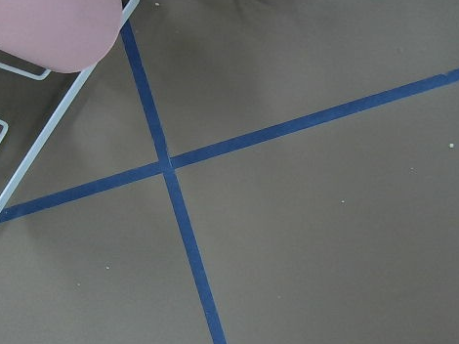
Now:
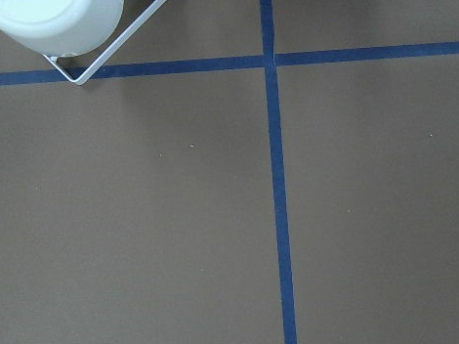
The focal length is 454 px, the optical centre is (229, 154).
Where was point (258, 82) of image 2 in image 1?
[159, 189]
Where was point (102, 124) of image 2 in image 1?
[14, 266]
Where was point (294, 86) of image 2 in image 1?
[196, 184]
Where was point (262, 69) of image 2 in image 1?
[161, 175]
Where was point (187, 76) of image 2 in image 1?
[88, 199]
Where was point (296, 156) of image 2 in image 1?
[214, 254]
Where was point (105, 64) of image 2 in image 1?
[6, 206]
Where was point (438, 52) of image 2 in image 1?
[330, 118]
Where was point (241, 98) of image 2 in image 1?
[146, 208]
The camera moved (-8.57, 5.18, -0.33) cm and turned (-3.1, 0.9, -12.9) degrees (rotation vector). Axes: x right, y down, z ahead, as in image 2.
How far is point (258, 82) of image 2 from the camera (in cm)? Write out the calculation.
In image 1: (159, 189)
Lens distortion: small
Corrected for the turn = (159, 189) rotated by (3.1, -0.9, 12.9) degrees = (149, 147)
Shift in x = 149 − 258 = -109 px
Pixels from centre = 149 − 229 = -80 px
Depth = (focal length × move right − pixels from centre × move ahead) / shift = (454 × (-8.57) − (-80) × (-0.33)) / (-109) = (-3890.78 − 26.4) / (-109) = -3917.18 / (-109) = 35.9 cm
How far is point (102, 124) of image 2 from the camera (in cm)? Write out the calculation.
In image 1: (14, 266)
Lens distortion: small
Corrected for the turn = (14, 266) rotated by (3.1, -0.9, 12.9) degrees = (-10, 190)
Shift in x = -10 − 102 = -112 px
Pixels from centre = -10 − 229 = -239 px
Depth = (focal length × move right − pixels from centre × move ahead) / shift = (454 × (-8.57) − (-239) × (-0.33)) / (-112) = (-3890.78 − 78.87) / (-112) = -3969.65 / (-112) = 35.4 cm
